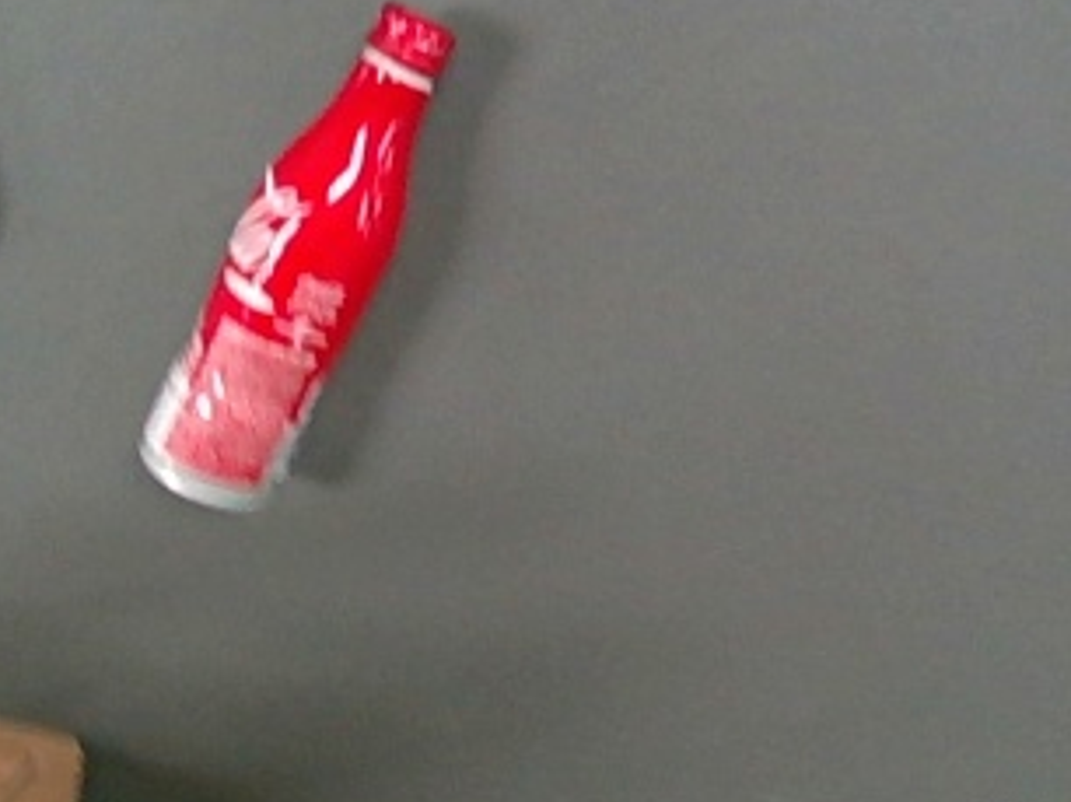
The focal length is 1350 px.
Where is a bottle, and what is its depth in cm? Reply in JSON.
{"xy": [316, 239], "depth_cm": 46.2}
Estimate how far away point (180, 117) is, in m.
0.495
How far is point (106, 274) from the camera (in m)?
0.507
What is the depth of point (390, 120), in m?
0.462
